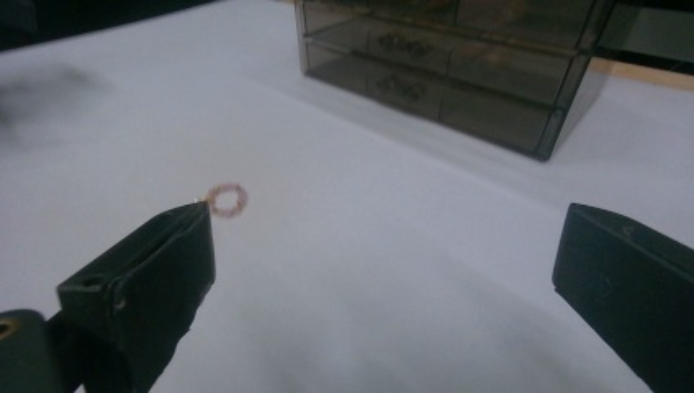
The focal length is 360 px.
Q1. Say how far the spot at pixel x=347, y=257 is from the spot at pixel x=429, y=365.
(A) 2 centimeters (B) 6 centimeters (C) 11 centimeters (D) 4 centimeters
A1. B

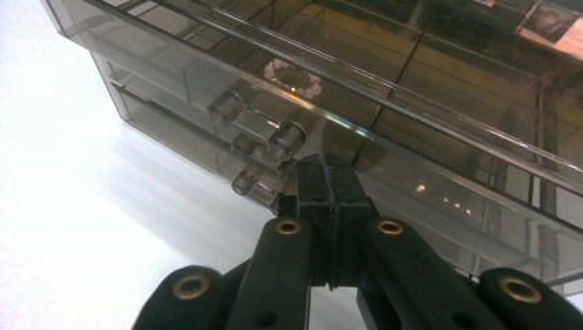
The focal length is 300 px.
Q2. Say how far the spot at pixel x=349, y=304 is from the spot at pixel x=151, y=167.
(A) 29 centimeters (B) 14 centimeters (C) 122 centimeters (D) 60 centimeters
A2. B

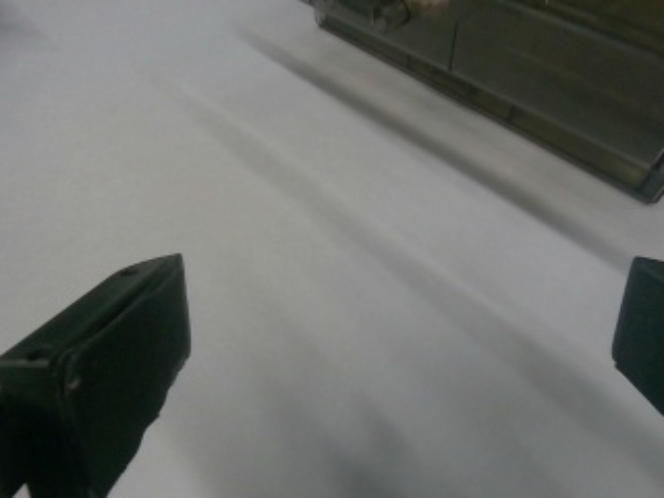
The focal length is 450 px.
Q3. Say how far the spot at pixel x=177, y=156 is from the spot at pixel x=250, y=382.
(A) 13 centimeters (B) 7 centimeters (C) 3 centimeters
A3. A

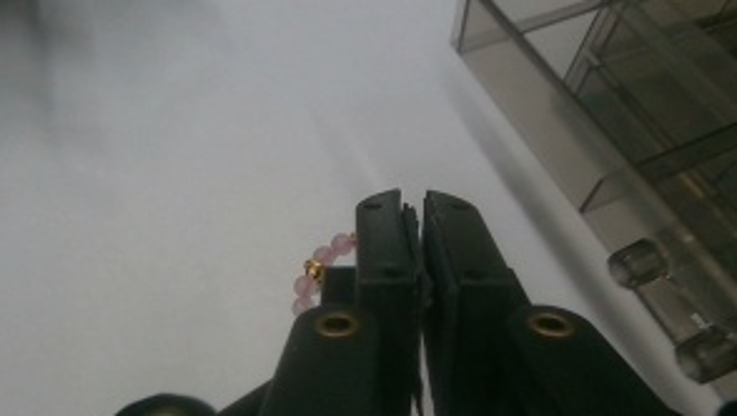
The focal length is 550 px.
Q4. Say how far the spot at pixel x=131, y=124 is from the spot at pixel x=337, y=291.
(A) 21 centimeters (B) 14 centimeters
A4. A

